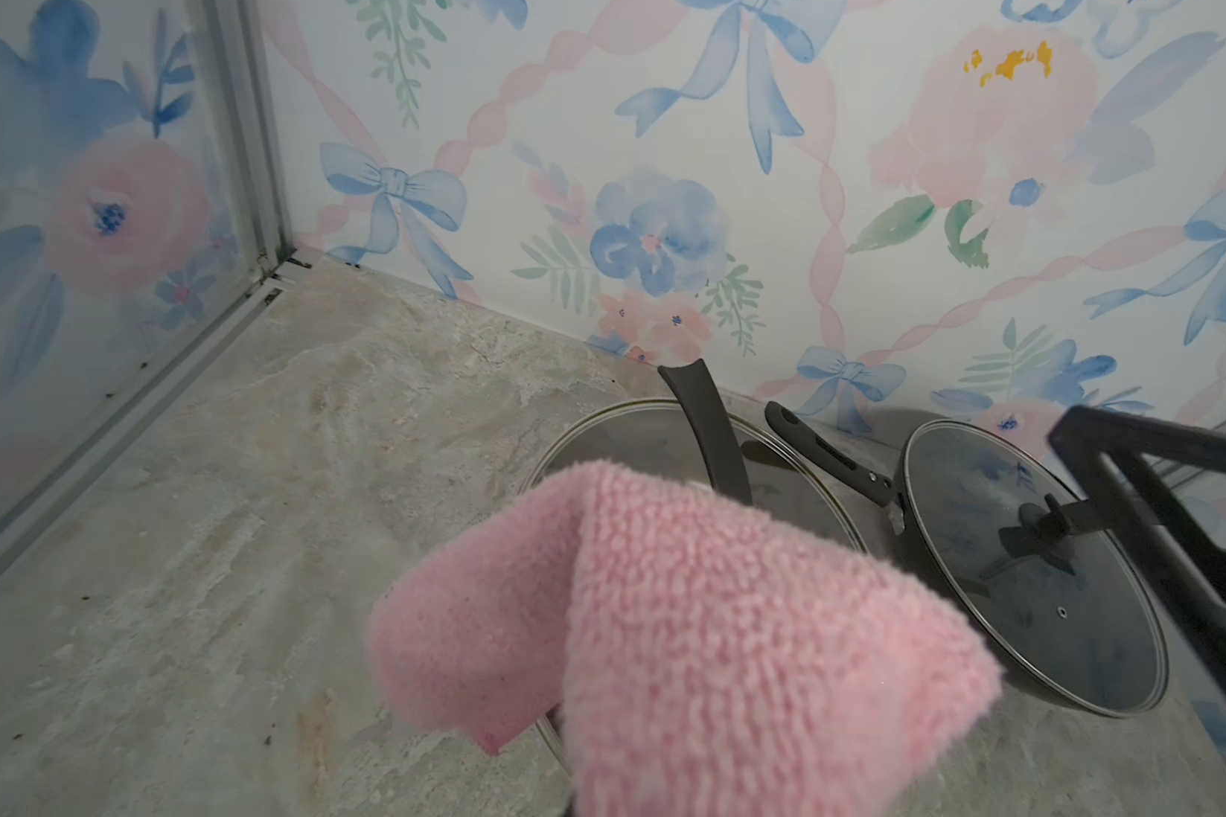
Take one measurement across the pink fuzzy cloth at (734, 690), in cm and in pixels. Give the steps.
Real span ≈ 7.5 cm
Edges: (425, 559), (921, 770)
Span in pixels = √((921 - 425)² + (770 - 559)²) = 539 px
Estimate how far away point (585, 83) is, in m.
0.451
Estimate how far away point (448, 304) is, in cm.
56.8
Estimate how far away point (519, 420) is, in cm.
50.5
